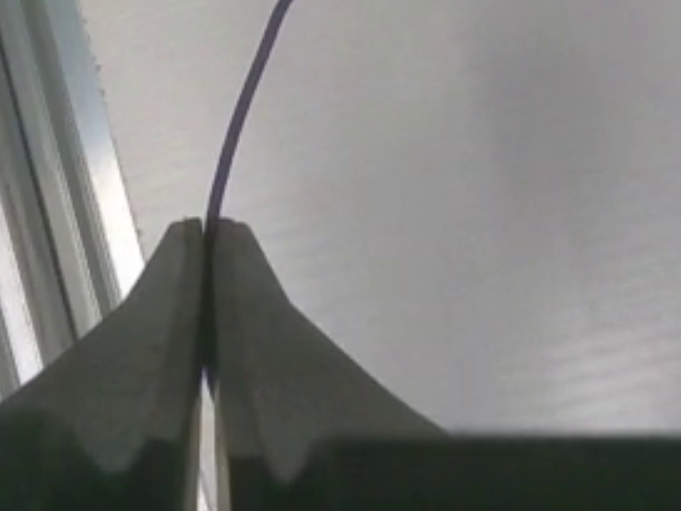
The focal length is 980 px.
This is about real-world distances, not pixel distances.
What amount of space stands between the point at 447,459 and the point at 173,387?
0.06 meters

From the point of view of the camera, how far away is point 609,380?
265 millimetres

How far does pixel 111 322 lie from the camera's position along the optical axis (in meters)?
0.10

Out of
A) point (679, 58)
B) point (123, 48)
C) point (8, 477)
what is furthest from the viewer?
point (123, 48)

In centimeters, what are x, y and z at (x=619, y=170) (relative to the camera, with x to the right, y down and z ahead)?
(7.0, -2.2, 25.8)

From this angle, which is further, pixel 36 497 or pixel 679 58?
pixel 679 58

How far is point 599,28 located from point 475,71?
0.03 m

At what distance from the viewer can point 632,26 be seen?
25.3 cm

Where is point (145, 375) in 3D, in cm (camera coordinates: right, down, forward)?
(-1.8, 1.1, 8.9)

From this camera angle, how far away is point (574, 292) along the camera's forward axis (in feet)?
0.86

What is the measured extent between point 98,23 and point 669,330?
177mm

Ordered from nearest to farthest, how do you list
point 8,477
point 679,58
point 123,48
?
1. point 8,477
2. point 679,58
3. point 123,48

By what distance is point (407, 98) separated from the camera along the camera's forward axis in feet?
0.87

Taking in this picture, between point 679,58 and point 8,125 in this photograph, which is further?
point 8,125

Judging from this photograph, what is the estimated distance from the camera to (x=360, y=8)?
26.3 cm

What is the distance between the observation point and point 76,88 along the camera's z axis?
279 mm

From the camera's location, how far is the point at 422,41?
0.26m

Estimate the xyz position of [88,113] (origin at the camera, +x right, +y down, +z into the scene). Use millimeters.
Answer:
(-74, -42, 279)

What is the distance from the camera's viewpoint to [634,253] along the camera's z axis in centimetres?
26.0

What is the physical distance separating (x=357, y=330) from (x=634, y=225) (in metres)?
0.08

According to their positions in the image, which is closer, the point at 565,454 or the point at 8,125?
the point at 565,454

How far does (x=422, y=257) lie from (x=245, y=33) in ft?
0.26
